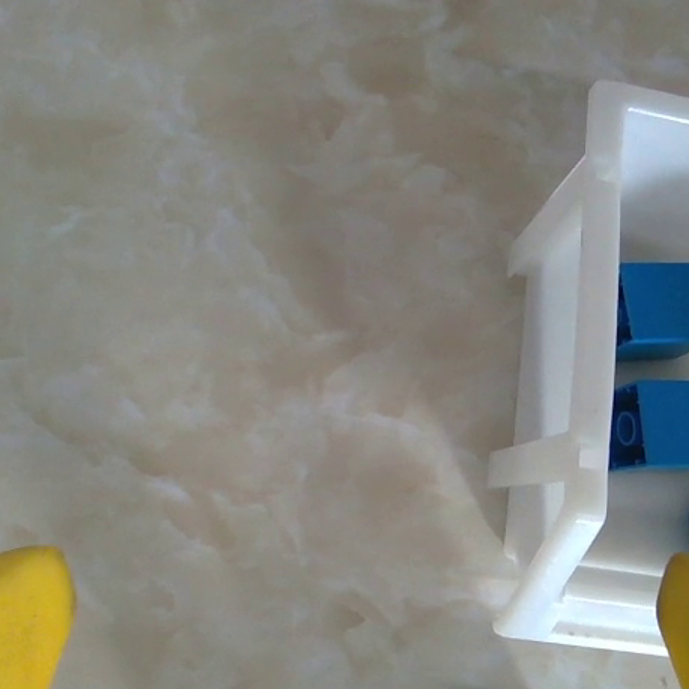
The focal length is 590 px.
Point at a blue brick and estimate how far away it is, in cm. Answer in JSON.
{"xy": [668, 424], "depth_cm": 21.4}
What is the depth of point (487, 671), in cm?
21.9
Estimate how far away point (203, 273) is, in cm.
24.3
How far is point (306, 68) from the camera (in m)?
0.27
